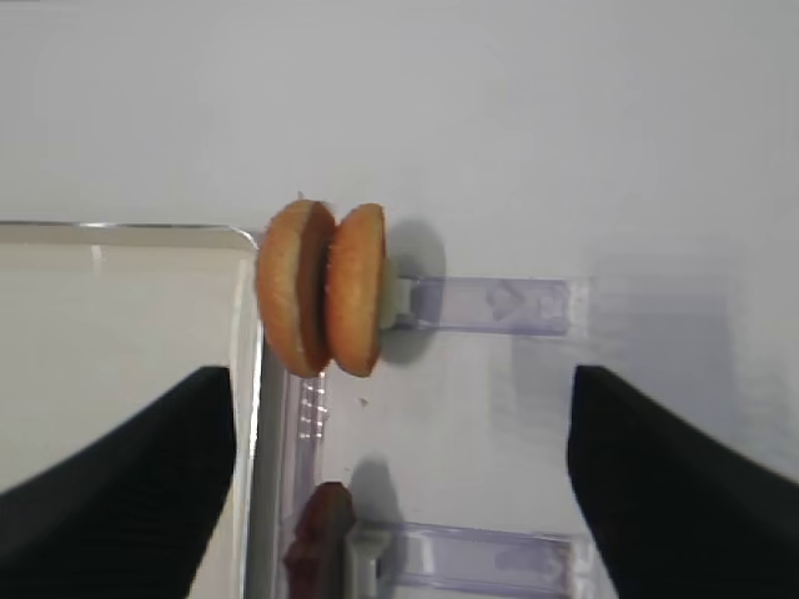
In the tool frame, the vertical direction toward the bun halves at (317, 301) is down.
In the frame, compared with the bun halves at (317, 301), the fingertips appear lower.
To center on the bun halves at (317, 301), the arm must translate left.
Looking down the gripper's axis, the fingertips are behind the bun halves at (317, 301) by 171 millimetres.
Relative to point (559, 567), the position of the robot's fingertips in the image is higher.
